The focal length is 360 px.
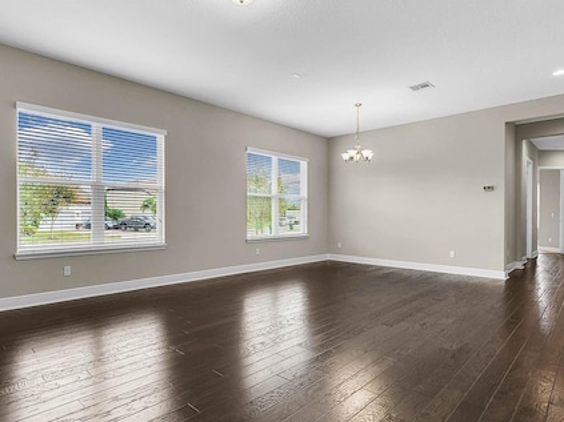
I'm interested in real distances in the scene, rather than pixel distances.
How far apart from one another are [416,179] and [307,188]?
2.34 metres

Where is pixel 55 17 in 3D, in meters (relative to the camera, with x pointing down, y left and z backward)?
(-1.88, 2.21, -3.51)

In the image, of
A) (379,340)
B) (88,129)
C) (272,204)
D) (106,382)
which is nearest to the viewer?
(106,382)

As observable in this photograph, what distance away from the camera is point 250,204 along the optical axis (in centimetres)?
702

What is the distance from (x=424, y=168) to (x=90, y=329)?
634 cm

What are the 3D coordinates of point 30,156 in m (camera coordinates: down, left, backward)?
(-0.65, 3.01, -4.26)

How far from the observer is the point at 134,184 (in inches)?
204

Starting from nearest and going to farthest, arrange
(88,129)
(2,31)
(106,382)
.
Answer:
(106,382) → (2,31) → (88,129)

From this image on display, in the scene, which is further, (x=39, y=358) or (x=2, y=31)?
(x=2, y=31)

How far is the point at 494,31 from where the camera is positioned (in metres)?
3.77

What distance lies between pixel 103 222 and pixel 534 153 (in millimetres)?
10016

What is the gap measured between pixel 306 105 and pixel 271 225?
2.55m

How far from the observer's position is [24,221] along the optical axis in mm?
4204

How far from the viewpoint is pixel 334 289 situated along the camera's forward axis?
5272 millimetres

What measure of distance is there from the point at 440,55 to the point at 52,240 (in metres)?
5.22

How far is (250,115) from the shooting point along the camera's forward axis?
6.91m

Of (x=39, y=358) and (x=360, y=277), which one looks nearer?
(x=39, y=358)

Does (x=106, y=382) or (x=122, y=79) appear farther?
(x=122, y=79)

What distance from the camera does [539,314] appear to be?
158 inches

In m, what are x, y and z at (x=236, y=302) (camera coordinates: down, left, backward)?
(1.17, 0.57, -4.49)

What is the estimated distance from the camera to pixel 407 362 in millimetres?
2707

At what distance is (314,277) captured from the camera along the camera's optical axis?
20.6ft

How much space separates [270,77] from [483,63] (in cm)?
272
